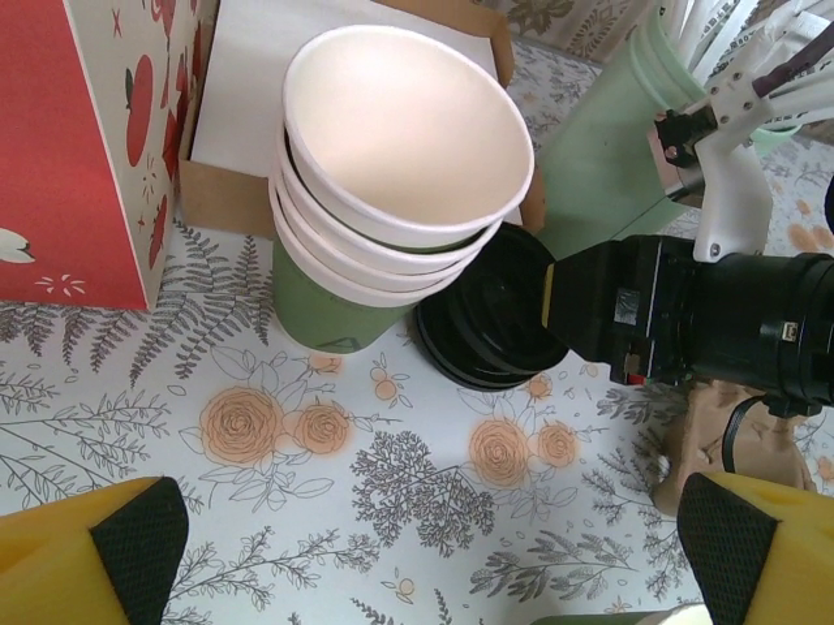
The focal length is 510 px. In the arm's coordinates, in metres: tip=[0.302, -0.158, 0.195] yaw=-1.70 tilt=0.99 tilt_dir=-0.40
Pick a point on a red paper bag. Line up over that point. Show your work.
Red paper bag: pixel (91, 143)
Where the gripper would land: (288, 550)
Error right in the image ~ -0.092 m
Error up in the image ~ 0.108 m
Image right, in the arm's axes = (cos(yaw), sin(yaw)) = (cos(-1.70), sin(-1.70)) = (-0.129, -0.992)
Image up, in the arm's axes = (-sin(yaw), cos(yaw)) = (0.992, -0.129)
Move = error right * image right + error up * image up = -0.092 * (-0.129, -0.992) + 0.108 * (0.992, -0.129) = (0.119, 0.077) m
Goal = tip + move = (0.302, -0.158) + (0.119, 0.077) = (0.421, -0.081) m
Length of the move = sqrt(0.119**2 + 0.077**2) = 0.142 m
Lined up before the move (within 0.02 m)? 0.142 >= 0.02, so no
